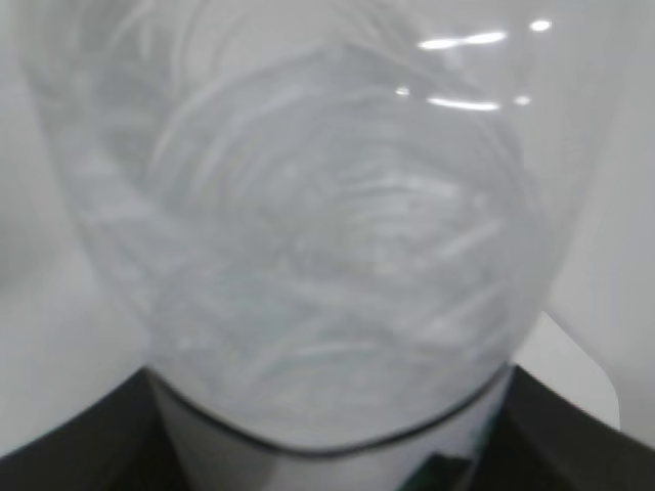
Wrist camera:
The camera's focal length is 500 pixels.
Operator: Next, the distance between the spot at 559,420 and the spot at 55,233.
A: 253 millimetres B: 381 millimetres
Robot: A: 253 millimetres
Operator: Could you estimate how far the spot at 564,281 is from the camera?
A: 313 millimetres B: 502 millimetres
Robot: B: 502 millimetres
Operator: Determine whether the spot at 55,233 is located at a distance greater than 110 millimetres from the camera.
A: Yes B: No
Robot: A: Yes
Operator: Find the depth of the spot at 91,239.
A: 268 millimetres B: 188 millimetres
Robot: A: 268 millimetres
Operator: Which lies at a shorter distance from the camera: the spot at 581,302 or the spot at 559,420?
A: the spot at 559,420 B: the spot at 581,302
Robot: A: the spot at 559,420
